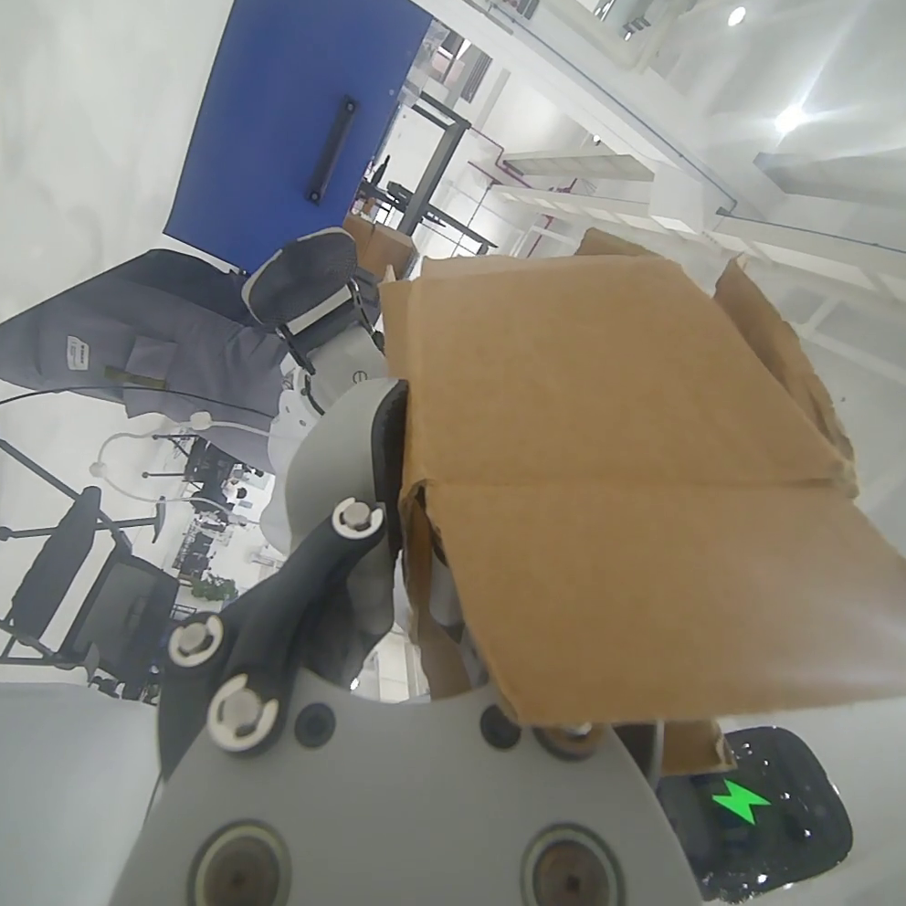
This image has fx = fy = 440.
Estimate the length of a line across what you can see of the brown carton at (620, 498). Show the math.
True size ≈ 13.2 cm
Opposite edges: (449, 260), (772, 711)
Size in pixels = √((772 - 449)² + (711 - 260)²) = 555 px
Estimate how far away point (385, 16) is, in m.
0.517
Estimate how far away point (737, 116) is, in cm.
481.1
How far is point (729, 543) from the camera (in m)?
0.080
